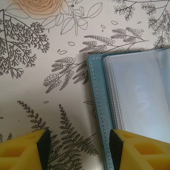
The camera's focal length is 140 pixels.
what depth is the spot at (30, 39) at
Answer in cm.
9.7 centimeters
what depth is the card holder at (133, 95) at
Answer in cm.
11.3 centimeters
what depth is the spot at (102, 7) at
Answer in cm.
12.3 centimeters
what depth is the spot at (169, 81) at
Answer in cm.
13.1 centimeters
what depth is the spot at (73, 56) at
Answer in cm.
10.8 centimeters
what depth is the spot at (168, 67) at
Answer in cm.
13.0 centimeters
